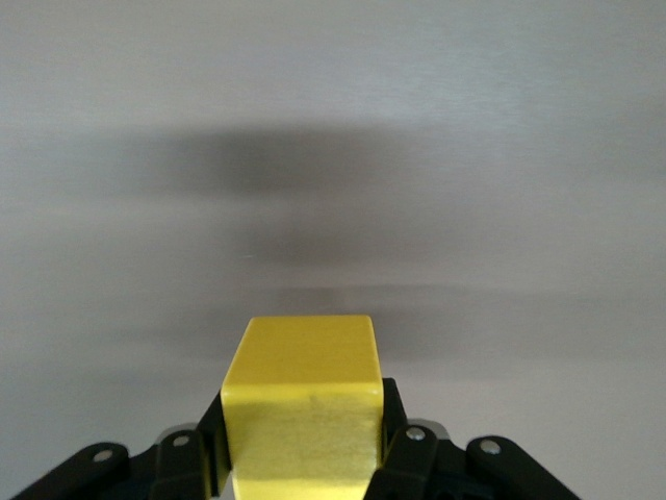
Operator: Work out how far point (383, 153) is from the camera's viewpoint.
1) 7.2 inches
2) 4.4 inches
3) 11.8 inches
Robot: 1) 7.2 inches
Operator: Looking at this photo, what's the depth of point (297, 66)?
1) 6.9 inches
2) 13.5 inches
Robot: 1) 6.9 inches
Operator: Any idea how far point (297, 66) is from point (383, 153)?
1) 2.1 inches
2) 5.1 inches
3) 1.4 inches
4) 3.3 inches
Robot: 1) 2.1 inches
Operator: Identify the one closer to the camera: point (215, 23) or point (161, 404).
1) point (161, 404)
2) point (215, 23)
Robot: 2) point (215, 23)
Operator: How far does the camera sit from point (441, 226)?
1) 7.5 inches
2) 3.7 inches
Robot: 1) 7.5 inches
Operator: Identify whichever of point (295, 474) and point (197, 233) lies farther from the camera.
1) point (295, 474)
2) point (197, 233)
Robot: 2) point (197, 233)
